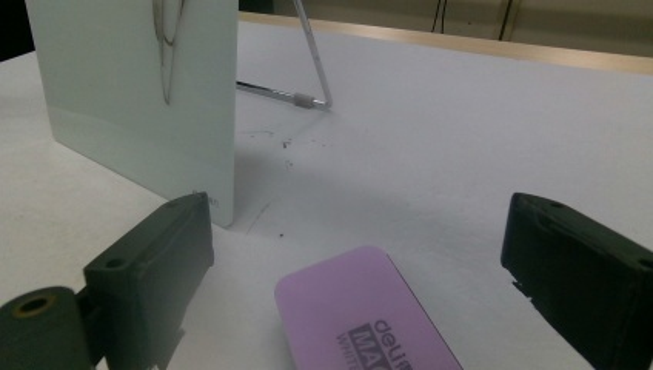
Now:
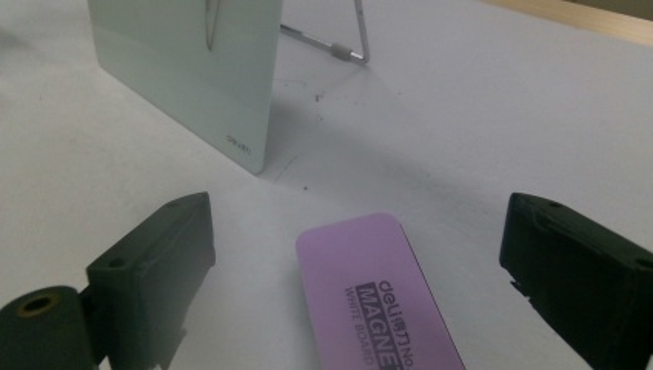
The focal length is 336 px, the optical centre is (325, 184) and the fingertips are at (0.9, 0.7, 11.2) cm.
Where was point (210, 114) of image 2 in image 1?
[172, 171]
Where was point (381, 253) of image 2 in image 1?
[371, 289]
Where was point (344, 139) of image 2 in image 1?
[316, 181]
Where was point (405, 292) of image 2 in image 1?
[406, 330]
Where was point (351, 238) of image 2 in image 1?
[336, 277]
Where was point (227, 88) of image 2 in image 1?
[187, 141]
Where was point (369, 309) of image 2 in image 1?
[367, 357]
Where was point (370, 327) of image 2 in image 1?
out of view
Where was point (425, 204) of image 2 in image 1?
[410, 234]
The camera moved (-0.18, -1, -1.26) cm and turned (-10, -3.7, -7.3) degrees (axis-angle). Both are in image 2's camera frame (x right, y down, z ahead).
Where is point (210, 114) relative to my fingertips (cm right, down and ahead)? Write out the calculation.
In image 1: (172, 171)
Lens distortion: small
With the camera's turn undone = (172, 171) rotated by (10, 3.7, 7.3) degrees = (200, 94)
Parallax in y = 94 − 114 = -20 px
Pixels from centre = 94 − 184 = -90 px
Depth = (focal length × move down − pixels from centre × move ahead) ÷ parallax = (336 × (-1) − (-90) × (-1.26)) ÷ (-20) = (-336 − 113.4) ÷ (-20) = -449.4 ÷ (-20) = 22.5 cm
Right of the camera = (x − centre x) × depth ÷ focal length = (210 − 325) × 22.5 ÷ 336 = -7.7 cm
Down from the camera = (y − centre y) × depth ÷ focal length = (114 − 184) × 22.5 ÷ 336 = -4.7 cm
Offset = (right, down, depth) − fingertips = (-7.7, -4.7, 22.5) − (0.9, 0.7, 11.2) = (-8.6, -5.4, 11.3) cm
Would the fingertips close on that exact spot? no
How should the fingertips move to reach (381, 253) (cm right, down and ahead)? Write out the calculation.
In image 1: (371, 289)
Lens distortion: small
With the camera's turn undone = (371, 289) rotated by (10, 3.7, 7.3) degrees = (381, 234)
Parallax in y = 234 − 253 = -19 px
Pixels from centre = 234 − 184 = 50 px
Depth = (focal length × move down − pixels from centre × move ahead) ÷ parallax = (336 × (-1) − 50 × (-1.26)) ÷ (-19) = (-336 − (-63)) ÷ (-19) = -273 ÷ (-19) = 14.4 cm
Right of the camera = (x − centre x) × depth ÷ focal length = (381 − 325) × 14.4 ÷ 336 = 2.4 cm
Down from the camera = (y − centre y) × depth ÷ focal length = (253 − 184) × 14.4 ÷ 336 = 3.0 cm
Offset = (right, down, depth) − fingertips = (2.4, 3.0, 14.4) − (0.9, 0.7, 11.2) = (1.5, 2.3, 3.2) cm
Would the fingertips close on that exact spot? no
